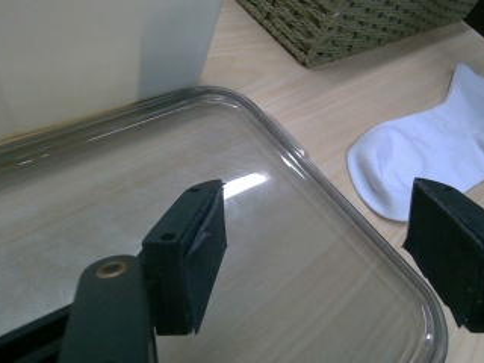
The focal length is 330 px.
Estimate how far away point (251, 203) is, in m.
0.179
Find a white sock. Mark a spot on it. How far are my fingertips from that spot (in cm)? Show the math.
Where the fingertips would meet: pixel (314, 203), depth: about 11.4 cm
White sock: pixel (445, 145), depth: about 28.3 cm
Ahead = object depth - fingertip depth = 28.3 - 11.4 = 16.9 cm
Right of the fingertips: about 12.8 cm
Down from the fingertips: about -3.8 cm
Total distance = sqrt(ahead^2 + right^2 + down^2) = sqrt(16.9^2 + 12.8^2 + (-3.8)^2) = 21.5 cm
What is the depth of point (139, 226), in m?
0.150
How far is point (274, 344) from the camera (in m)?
0.143
